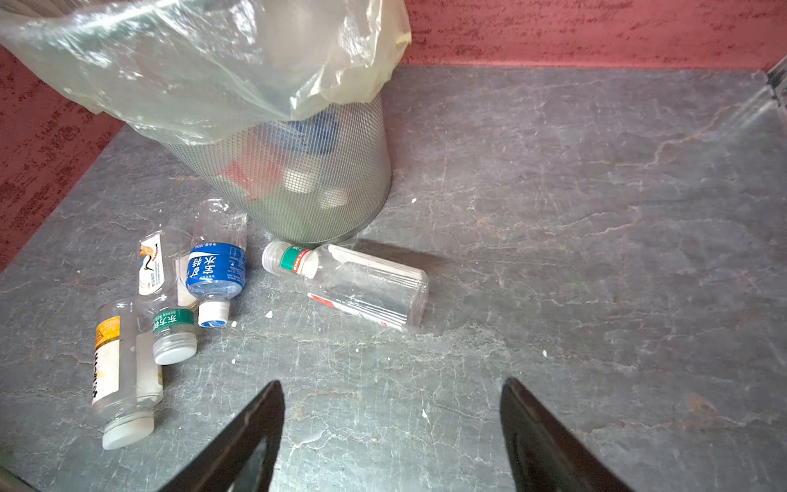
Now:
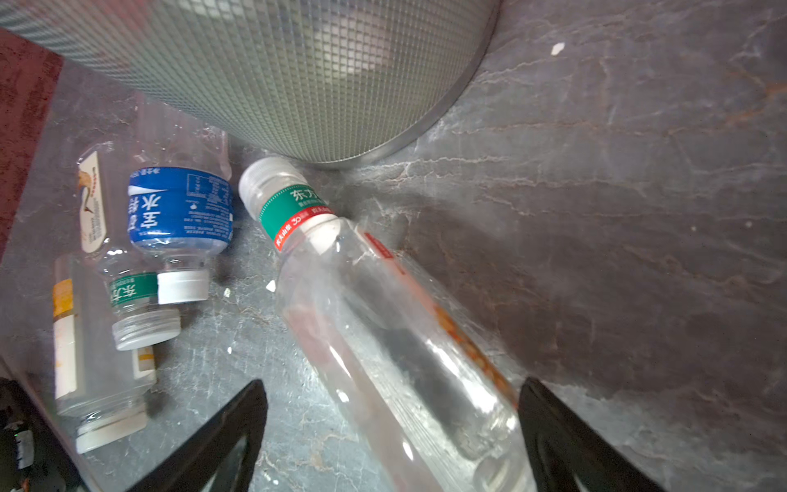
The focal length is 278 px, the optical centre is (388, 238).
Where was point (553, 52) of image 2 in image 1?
[412, 201]
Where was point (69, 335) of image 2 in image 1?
[115, 353]
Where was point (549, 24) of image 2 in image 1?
[410, 191]
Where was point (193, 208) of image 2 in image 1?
[232, 265]
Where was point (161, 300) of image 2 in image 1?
[199, 321]
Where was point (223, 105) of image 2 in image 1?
[279, 214]
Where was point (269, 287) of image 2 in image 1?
[268, 315]
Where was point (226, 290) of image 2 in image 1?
[233, 322]
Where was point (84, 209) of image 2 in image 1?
[144, 269]
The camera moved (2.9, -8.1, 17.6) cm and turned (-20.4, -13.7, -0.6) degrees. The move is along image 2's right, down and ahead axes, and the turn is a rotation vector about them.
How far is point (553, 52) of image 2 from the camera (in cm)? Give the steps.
In image 1: (412, 201)
Lens distortion: small, but non-square pixels can throw off triangulation
Depth ~ 16.1 cm
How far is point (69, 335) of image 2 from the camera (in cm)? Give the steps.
In image 1: (115, 353)
Lens distortion: small
Without the rotation = (115, 353) rotated by (20.4, 13.7, 0.6) degrees = (234, 236)
Disparity in x = 234 - 69 = 165 px
Pixels from centre = 234 - 388 = -154 px
Depth = (focal length * move right - pixels from centre * move ahead) / disparity = (278 * 2.9 - (-154) * 17.6) / 165 = (806.2 - (-2710.4)) / 165 = 3516.6 / 165 = 21.3 cm
